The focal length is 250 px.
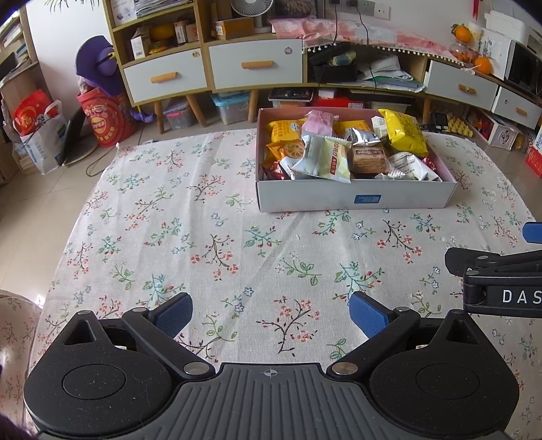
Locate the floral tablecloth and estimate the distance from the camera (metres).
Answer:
[190,237], 0.280 metres

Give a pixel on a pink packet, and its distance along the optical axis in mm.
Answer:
(320, 123), 303 mm

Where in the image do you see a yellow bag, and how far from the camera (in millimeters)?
(401, 132), 270 millimeters

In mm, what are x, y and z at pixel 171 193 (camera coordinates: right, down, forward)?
(-140, -56, 331)

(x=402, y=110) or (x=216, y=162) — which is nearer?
(x=216, y=162)

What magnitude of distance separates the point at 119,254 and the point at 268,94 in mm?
1000

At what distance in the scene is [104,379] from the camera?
0.047 metres

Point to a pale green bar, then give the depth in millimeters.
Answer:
[325,158], 267 millimeters

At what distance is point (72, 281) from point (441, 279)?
17.32 inches

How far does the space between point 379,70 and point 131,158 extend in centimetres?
101.0

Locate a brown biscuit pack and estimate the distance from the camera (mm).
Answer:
[368, 157], 264 mm

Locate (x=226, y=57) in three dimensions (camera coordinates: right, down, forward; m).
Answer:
(-0.176, -0.684, 0.796)

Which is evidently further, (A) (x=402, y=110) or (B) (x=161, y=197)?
(A) (x=402, y=110)

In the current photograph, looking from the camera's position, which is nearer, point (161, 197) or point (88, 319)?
point (88, 319)

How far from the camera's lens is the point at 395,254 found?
24.6 cm

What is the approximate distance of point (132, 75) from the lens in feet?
2.629

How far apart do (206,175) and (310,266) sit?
0.662ft

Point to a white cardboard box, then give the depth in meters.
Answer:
(356, 200), 0.273 meters

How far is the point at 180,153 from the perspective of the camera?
0.391 meters

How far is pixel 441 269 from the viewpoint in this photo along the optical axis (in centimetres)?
22.9

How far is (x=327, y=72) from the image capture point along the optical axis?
2.762 ft

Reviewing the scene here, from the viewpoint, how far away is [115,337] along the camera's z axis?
0.079 m

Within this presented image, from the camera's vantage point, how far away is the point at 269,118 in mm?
380
